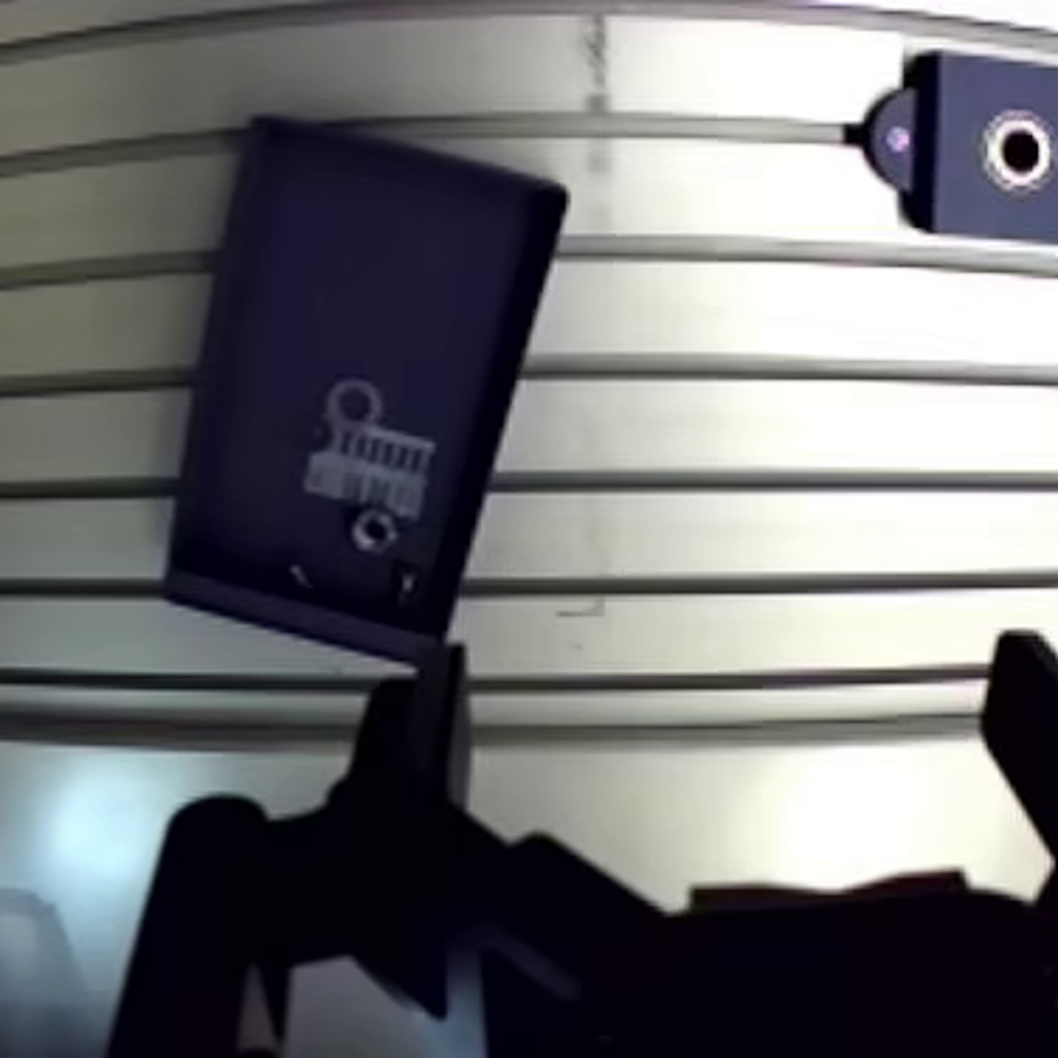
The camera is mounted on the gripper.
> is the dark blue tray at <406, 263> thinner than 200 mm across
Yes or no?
yes
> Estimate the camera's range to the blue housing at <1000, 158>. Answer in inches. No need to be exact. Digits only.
15
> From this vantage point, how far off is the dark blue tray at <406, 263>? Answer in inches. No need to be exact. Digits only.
17
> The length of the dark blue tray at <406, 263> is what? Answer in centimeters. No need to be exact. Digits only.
21
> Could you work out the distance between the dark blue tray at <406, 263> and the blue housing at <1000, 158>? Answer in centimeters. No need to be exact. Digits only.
24
